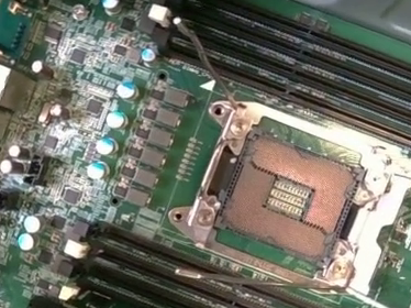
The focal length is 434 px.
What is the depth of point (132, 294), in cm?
21.5
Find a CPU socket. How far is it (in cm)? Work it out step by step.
Position in the image: (279, 194)
Opposite edges: (208, 166), (378, 233)
Size in the image = √((378 - 208)² + (233 - 166)²) = 183 px
True size ≈ 8.7 cm
Distance = focal length × true size / size in the image = 434 × 8.7 / 183 = 20.6 cm
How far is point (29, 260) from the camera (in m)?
0.220
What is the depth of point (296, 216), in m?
0.213
